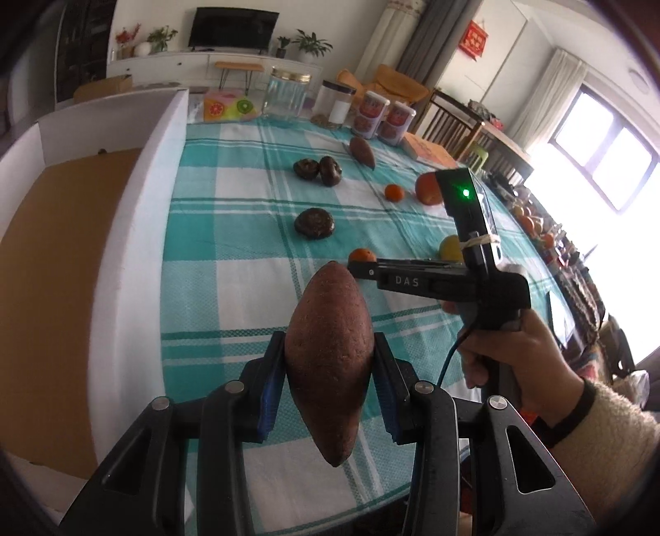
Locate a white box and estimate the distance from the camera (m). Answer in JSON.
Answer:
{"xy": [136, 230], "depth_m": 0.122}

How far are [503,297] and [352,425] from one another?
0.438ft

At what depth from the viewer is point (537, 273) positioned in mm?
516

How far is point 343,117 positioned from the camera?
1.743ft

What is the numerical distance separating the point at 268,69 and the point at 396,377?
285.4cm

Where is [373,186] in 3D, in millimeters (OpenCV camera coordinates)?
(82, -155, 430)

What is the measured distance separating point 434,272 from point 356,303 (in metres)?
0.086

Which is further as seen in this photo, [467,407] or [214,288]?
[214,288]

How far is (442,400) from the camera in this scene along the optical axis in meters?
0.067

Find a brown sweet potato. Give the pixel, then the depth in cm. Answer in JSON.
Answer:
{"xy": [330, 358], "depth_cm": 9.4}

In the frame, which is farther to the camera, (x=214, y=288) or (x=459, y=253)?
(x=459, y=253)

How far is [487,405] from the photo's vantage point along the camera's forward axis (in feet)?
0.207

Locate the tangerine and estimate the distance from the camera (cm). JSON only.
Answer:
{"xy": [362, 255], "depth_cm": 27.3}

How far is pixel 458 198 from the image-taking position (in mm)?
163

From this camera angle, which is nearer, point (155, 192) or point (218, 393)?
point (218, 393)

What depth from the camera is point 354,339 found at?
100mm

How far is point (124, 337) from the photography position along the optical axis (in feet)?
0.295

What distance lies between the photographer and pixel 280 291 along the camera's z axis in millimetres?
243

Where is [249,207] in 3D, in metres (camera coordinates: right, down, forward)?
(-0.096, -0.081, 0.297)

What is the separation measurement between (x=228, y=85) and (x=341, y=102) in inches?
90.25
